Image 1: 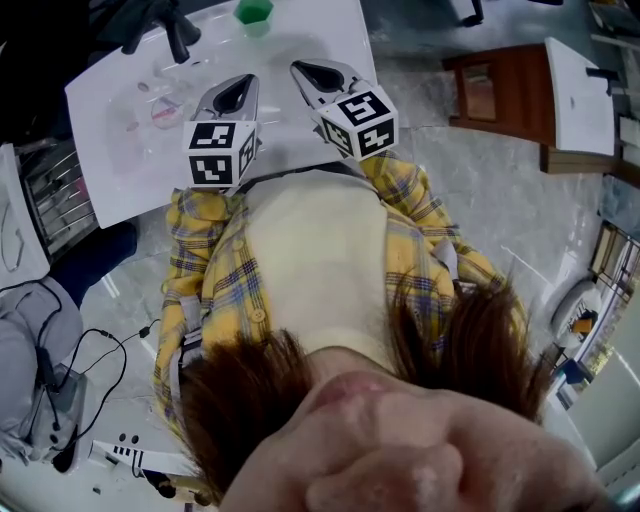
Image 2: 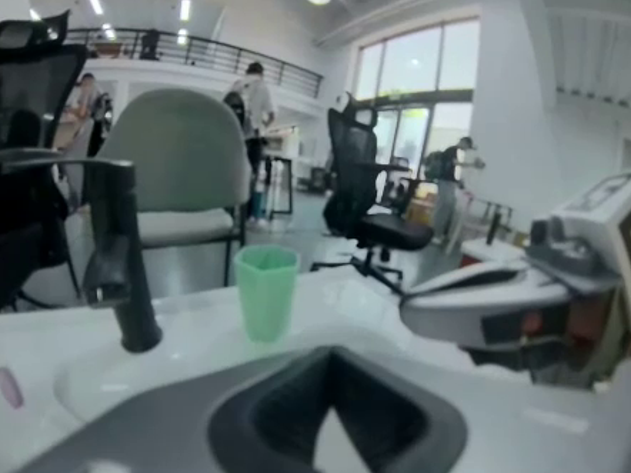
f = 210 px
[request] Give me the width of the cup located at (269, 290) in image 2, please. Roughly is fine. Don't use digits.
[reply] Two inches.
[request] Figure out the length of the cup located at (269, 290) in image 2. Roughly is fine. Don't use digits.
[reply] Four inches.
